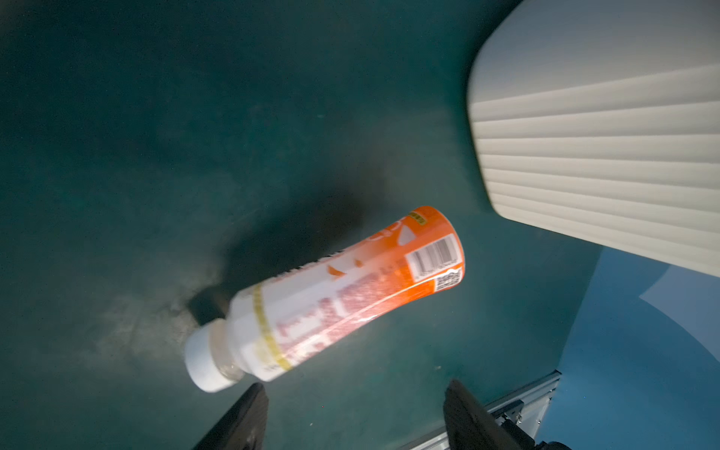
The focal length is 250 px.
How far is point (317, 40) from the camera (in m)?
0.17
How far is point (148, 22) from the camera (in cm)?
13.0
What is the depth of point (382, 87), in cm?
20.2
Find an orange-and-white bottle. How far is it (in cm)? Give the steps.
Pixel: (298, 311)
Edges: (187, 370), (455, 232)
Size in the image = sqrt((455 - 187)**2 + (370 - 232)**2) = 301 px
True size ~ 18.5 cm
Distance = focal length * true size / size in the image = 250 * 18.5 / 301 = 15.4 cm
